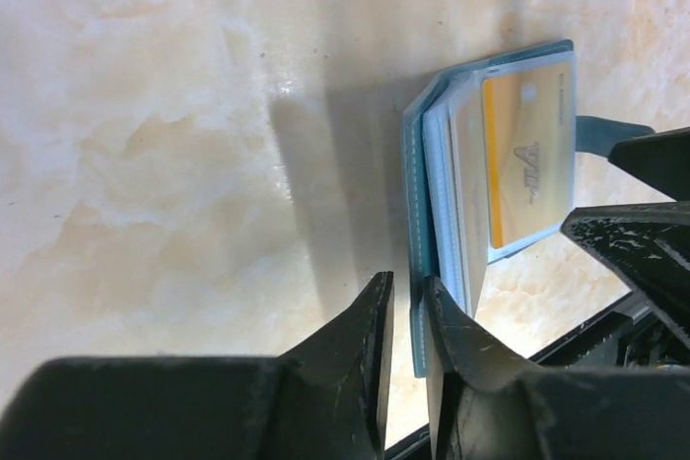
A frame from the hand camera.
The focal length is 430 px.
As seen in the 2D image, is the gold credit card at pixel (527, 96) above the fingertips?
yes
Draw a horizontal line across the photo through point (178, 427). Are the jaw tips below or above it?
above
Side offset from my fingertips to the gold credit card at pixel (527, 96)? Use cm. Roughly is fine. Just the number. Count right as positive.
6
